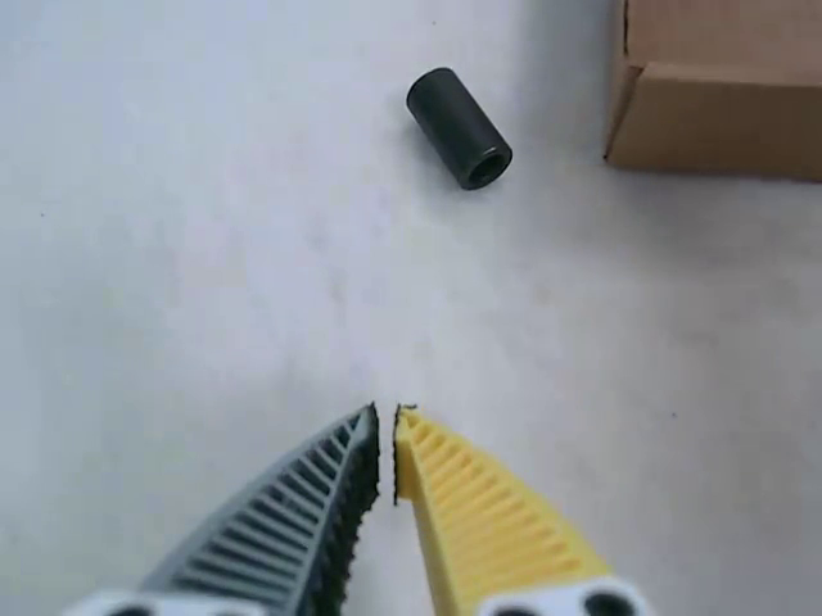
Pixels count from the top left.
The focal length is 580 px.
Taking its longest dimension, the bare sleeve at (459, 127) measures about four centimetres.
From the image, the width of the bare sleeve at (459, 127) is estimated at two centimetres.
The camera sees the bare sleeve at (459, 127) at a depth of seventeen centimetres.
